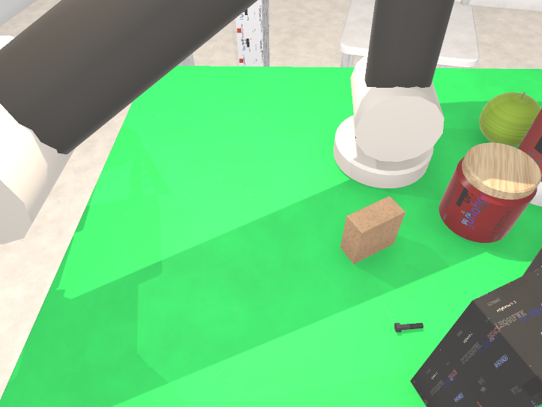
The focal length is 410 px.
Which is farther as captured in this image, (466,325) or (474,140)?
(474,140)

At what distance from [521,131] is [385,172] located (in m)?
0.211

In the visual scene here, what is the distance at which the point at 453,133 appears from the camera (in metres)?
0.657

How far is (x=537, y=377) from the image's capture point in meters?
0.251

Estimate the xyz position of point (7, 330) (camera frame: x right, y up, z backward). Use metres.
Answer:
(-0.779, -0.374, -1.203)

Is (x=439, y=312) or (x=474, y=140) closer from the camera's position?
(x=439, y=312)

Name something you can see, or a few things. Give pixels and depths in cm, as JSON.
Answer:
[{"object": "box", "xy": [371, 229], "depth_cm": 45.9}, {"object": "jar", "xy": [489, 191], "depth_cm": 45.8}, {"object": "bolt", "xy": [407, 327], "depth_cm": 44.5}]

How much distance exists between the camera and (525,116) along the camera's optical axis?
579mm

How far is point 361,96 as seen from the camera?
52.0cm

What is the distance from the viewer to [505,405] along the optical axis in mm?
288

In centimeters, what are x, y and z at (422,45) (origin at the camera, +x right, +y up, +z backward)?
(16.5, 17.2, -44.6)

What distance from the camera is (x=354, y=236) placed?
18.62 inches

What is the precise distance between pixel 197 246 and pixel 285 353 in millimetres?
173

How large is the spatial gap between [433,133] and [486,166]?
7.5cm

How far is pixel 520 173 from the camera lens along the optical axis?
1.522 ft

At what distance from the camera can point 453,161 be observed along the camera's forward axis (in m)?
0.616

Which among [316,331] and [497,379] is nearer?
[497,379]

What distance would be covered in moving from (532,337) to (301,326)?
0.236 metres
